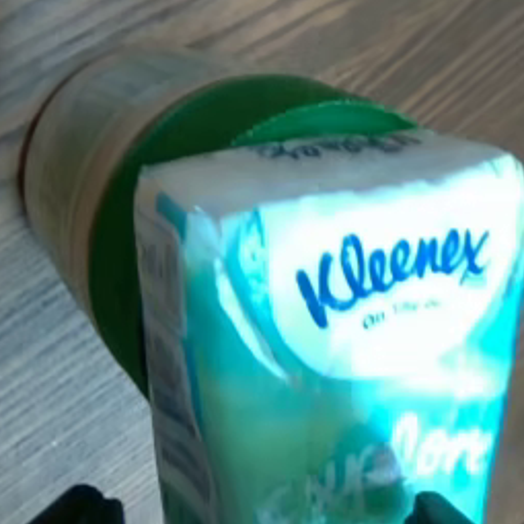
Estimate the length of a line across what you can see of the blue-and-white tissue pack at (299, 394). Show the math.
True size: about 5.3 cm
Edge pixels: (153, 406), (508, 378)
Size in pixels = sqrt((508 - 153)^2 + (406 - 378)^2) = 356 px
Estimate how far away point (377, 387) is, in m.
0.088
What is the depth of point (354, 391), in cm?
8.6
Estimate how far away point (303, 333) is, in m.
0.080
